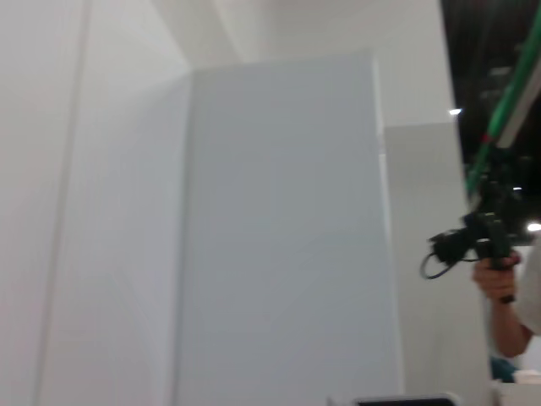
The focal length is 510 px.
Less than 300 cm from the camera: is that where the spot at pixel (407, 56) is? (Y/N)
Y.
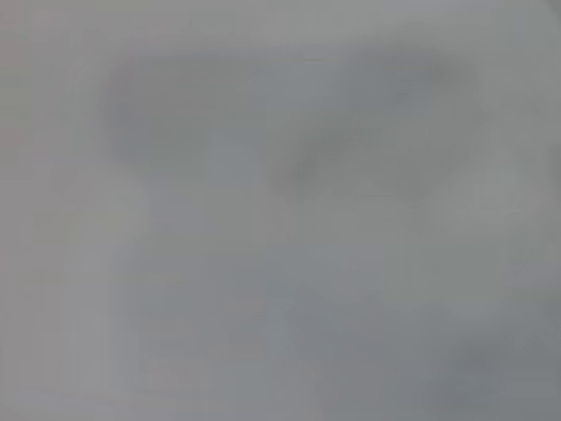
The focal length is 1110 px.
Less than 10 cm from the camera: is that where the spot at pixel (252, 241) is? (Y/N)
N.
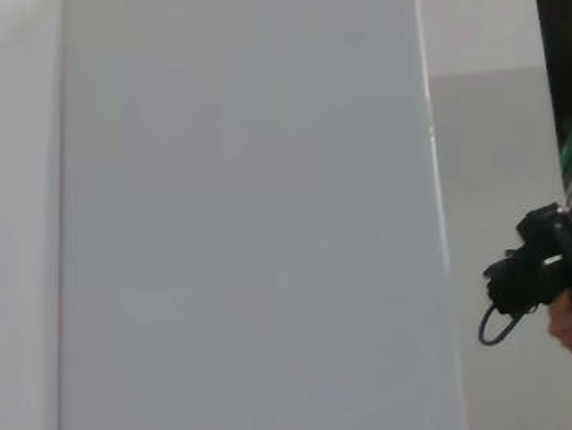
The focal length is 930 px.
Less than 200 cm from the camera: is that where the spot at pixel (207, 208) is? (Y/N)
Y.
